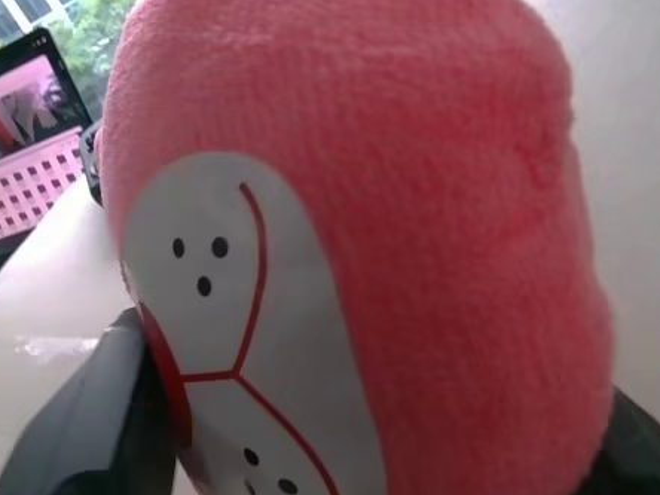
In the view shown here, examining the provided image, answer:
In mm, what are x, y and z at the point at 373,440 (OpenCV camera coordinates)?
(4, 20, 61)

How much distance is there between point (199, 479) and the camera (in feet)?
0.259

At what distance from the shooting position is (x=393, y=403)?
0.059 m

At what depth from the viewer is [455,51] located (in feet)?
0.194

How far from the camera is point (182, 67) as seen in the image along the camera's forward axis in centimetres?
6.5

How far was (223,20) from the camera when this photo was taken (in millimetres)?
64

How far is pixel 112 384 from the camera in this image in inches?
2.75

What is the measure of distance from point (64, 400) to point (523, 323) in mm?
53

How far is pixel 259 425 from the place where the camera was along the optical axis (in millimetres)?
67

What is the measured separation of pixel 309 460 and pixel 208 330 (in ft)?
0.061

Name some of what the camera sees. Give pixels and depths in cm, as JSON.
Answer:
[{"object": "pink toy", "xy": [364, 256], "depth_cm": 5.7}]

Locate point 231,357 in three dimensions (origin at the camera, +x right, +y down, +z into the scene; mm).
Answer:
(-11, 13, 65)

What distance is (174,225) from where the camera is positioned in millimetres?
66

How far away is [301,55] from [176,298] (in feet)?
0.100
